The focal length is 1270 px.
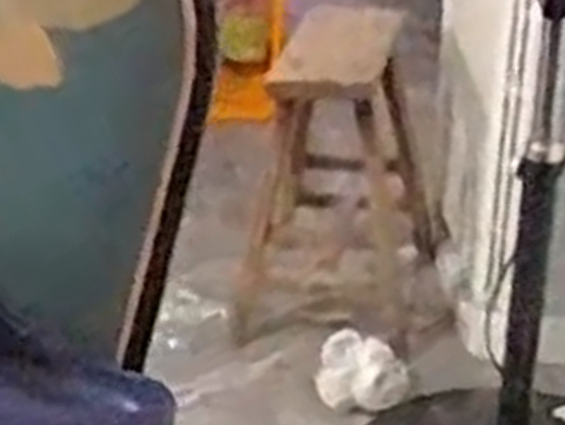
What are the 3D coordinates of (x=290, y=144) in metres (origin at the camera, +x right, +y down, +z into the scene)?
(0.010, -0.101, 1.950)

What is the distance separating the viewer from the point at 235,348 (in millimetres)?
1993

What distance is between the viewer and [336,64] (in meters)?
1.764

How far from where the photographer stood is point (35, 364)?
626 mm

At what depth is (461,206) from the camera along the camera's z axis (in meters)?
1.983

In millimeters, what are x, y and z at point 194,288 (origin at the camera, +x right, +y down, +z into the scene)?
(-139, 120, 1994)

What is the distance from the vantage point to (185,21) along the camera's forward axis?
59.5 centimetres

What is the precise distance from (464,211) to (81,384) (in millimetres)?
1394

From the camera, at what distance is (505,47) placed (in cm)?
172.1

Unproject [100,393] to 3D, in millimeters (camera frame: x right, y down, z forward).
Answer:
(-91, 90, 626)

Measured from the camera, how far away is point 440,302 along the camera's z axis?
7.166ft

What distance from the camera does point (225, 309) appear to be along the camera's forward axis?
6.536 ft

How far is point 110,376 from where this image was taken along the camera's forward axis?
24.88 inches
